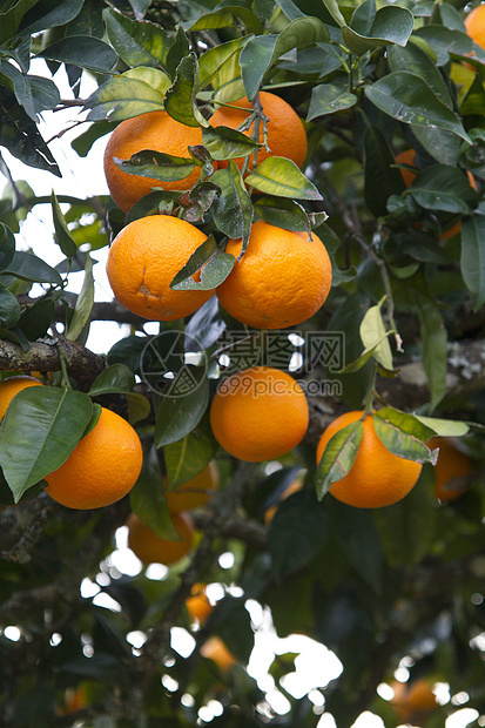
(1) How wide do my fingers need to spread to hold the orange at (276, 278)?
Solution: Probably around 0.074 metres.
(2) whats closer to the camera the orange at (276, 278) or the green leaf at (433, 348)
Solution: The orange sits closer.
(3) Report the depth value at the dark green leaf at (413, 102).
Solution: 0.678 metres.
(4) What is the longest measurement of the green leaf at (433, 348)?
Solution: Maybe 0.093 metres.
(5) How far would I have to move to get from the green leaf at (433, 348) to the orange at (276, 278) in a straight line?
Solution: Close to 0.241 metres.
